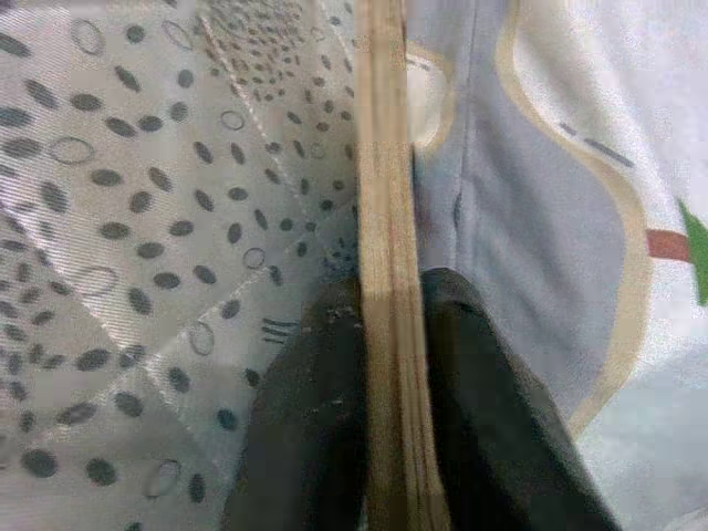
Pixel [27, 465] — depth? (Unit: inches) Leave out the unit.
3.7
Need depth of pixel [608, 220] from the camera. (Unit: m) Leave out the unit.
0.161
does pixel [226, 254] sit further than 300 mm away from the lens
No.
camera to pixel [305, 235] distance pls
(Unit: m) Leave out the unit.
0.168
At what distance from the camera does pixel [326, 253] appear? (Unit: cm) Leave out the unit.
17.5
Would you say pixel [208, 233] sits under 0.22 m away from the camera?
Yes.
